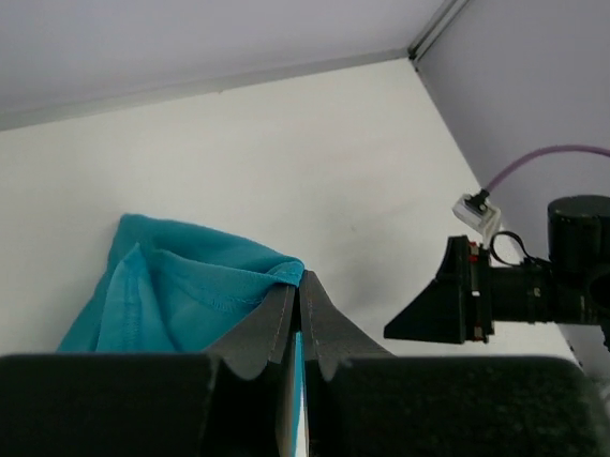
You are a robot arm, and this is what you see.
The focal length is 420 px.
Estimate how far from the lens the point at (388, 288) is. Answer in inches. Looks like 25.5in.
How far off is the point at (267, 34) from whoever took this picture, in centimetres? Maybe 64.2cm.
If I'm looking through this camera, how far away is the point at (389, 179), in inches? 28.4in.
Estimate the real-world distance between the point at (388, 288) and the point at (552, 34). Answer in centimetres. It's about 47.7cm.
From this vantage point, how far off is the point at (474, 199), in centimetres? Its depth is about 44.9cm.
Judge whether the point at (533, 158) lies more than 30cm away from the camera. yes
